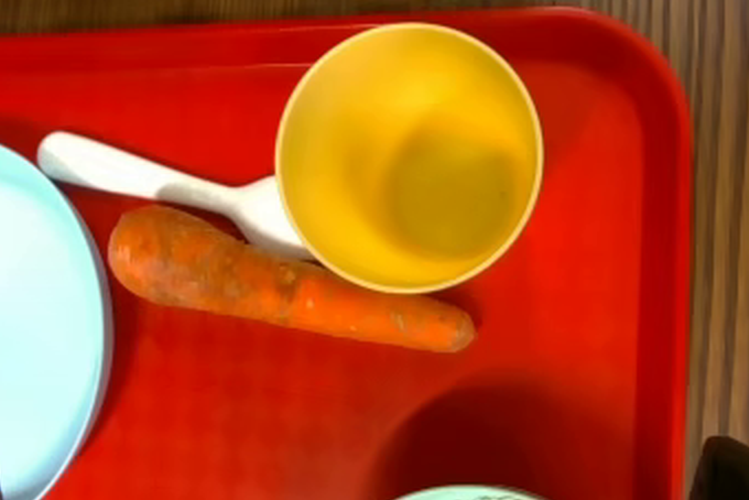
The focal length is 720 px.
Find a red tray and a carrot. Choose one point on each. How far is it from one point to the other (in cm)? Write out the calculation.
Red tray: at (269, 428), depth ~ 29.4 cm
Carrot: at (190, 269), depth ~ 27.0 cm
Gap in the image plane ~ 7.2 cm
Depth gap = 29.4 - 27.0 = 2.4 cm
Total distance = sqrt(gap in the image plane**2 + depth gap**2) = sqrt(7.2**2 + 2.4**2) = 7.6 cm
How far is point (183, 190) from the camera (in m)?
0.306
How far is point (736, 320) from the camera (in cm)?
24.7
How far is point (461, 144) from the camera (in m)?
0.269
